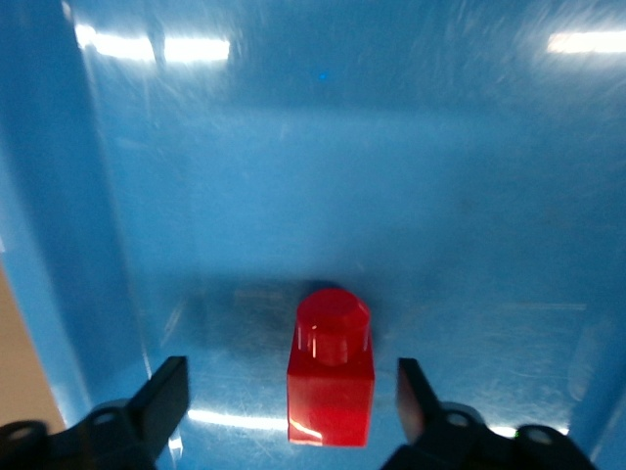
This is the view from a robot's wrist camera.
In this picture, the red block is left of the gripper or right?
right

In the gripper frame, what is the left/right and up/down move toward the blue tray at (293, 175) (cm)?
0.3 cm to the right, 8.7 cm up

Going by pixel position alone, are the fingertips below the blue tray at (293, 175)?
yes

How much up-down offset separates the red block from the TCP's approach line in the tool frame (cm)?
1.4 cm up

